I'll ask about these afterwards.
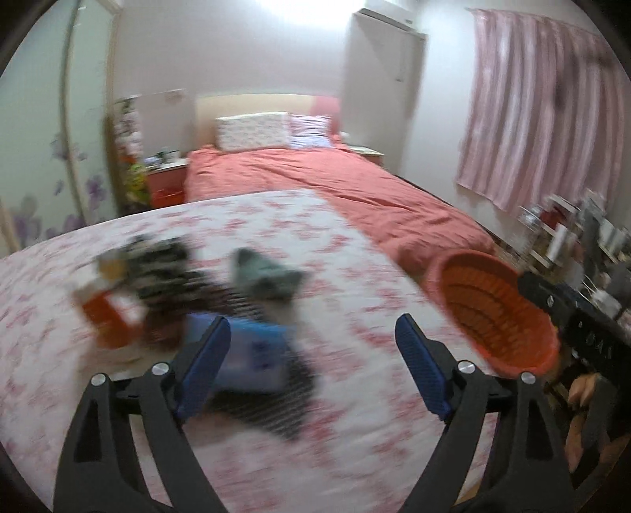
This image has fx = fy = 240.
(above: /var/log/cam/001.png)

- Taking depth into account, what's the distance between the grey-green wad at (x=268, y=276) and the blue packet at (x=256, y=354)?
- about 0.100m
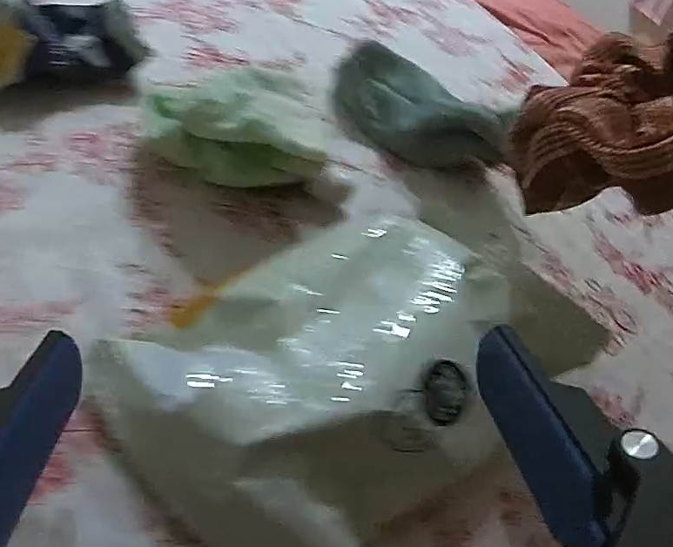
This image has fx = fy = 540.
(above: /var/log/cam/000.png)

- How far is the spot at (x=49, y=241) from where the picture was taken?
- about 0.169m
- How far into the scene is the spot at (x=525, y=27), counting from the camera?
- about 1.125m
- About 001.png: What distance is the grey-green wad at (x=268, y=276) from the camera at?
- about 0.244m
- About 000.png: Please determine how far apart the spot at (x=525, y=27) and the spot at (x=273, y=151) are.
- about 1.177m
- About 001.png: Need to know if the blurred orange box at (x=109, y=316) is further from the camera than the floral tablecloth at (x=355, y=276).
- nope
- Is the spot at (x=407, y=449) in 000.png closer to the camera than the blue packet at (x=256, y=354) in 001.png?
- yep
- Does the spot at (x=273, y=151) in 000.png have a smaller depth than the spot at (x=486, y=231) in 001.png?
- yep
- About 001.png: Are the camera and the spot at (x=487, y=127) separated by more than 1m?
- yep
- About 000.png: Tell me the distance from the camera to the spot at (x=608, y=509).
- about 0.069m
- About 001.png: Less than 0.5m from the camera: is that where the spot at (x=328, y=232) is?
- yep
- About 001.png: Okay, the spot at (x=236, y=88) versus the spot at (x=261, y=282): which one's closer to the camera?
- the spot at (x=261, y=282)
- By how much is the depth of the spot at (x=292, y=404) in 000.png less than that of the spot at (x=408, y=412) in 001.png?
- 0.034m
